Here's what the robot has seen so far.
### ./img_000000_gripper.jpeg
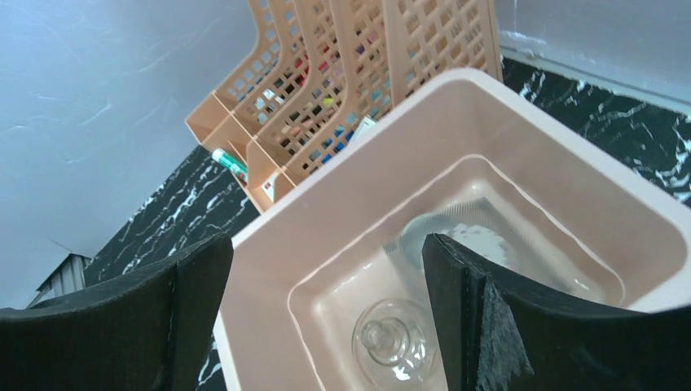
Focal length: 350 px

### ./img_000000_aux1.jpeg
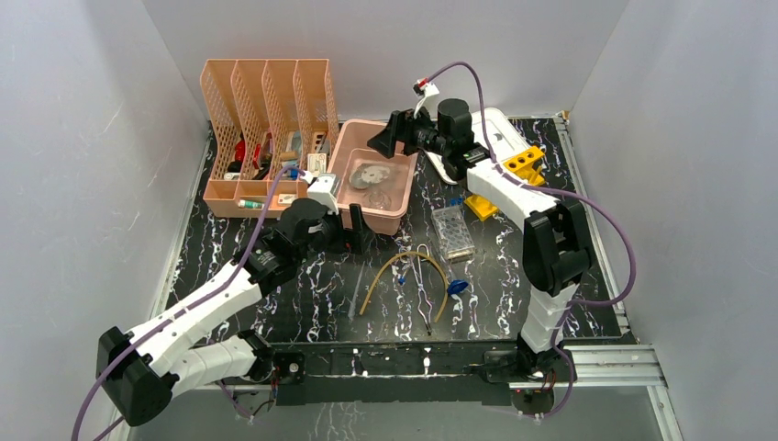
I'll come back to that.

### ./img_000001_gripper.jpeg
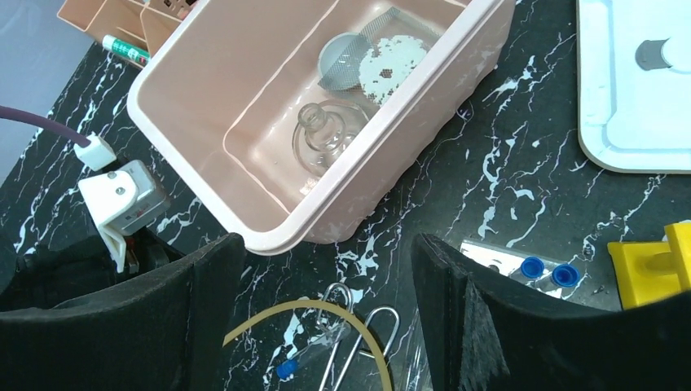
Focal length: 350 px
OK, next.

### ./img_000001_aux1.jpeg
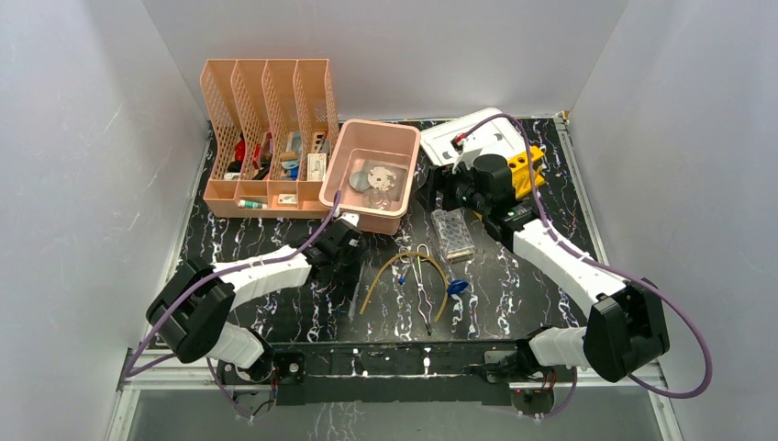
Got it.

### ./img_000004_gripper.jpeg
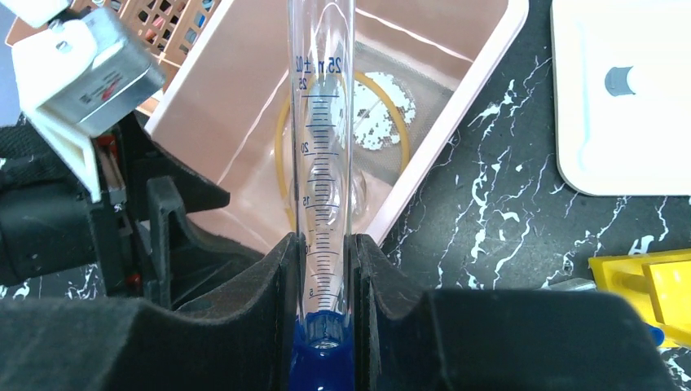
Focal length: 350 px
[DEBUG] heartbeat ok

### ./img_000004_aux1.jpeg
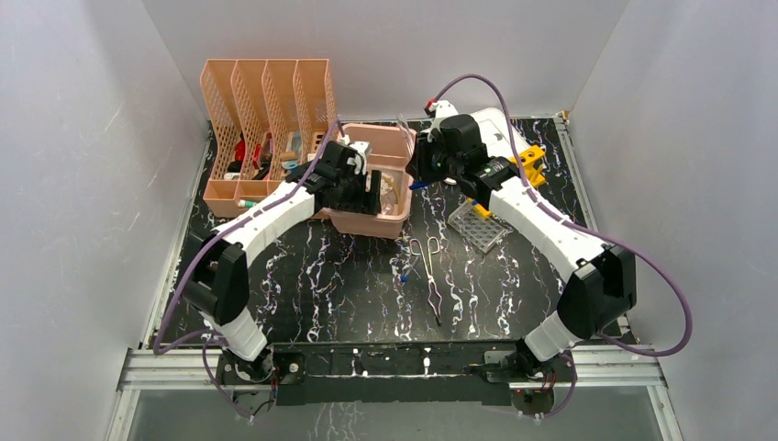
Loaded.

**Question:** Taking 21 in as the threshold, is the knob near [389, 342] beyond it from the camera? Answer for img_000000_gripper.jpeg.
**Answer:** no

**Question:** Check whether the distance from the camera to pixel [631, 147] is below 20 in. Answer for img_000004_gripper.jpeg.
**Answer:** yes

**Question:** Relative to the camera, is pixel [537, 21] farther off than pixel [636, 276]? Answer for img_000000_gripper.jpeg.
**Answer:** yes

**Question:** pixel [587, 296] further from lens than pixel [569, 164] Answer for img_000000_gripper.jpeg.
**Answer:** yes

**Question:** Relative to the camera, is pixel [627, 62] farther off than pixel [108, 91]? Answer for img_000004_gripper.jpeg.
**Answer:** yes

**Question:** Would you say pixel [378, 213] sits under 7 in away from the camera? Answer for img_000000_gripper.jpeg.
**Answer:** no

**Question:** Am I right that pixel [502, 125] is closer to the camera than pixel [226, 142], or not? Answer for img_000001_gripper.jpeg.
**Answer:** yes

